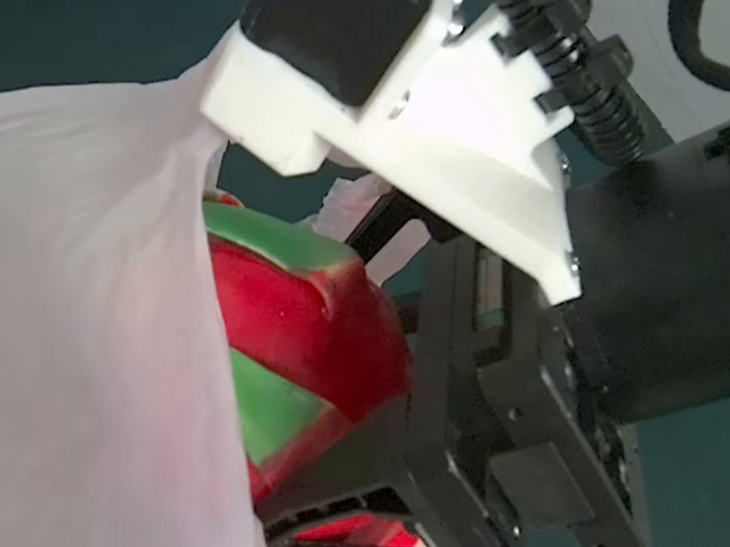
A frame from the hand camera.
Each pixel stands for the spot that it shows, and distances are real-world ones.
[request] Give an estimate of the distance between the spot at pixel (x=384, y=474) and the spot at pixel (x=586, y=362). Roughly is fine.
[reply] 2 inches
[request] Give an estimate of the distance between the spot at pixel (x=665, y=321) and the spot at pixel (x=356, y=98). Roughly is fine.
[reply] 3 inches
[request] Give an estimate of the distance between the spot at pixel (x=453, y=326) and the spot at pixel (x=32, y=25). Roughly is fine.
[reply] 17 inches
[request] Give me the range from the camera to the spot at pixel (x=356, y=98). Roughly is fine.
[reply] 6 inches
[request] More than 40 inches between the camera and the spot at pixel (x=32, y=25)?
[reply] no
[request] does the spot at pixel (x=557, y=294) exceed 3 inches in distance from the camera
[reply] yes
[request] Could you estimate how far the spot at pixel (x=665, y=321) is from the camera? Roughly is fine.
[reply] 7 inches
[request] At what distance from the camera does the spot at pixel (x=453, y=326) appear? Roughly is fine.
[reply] 7 inches
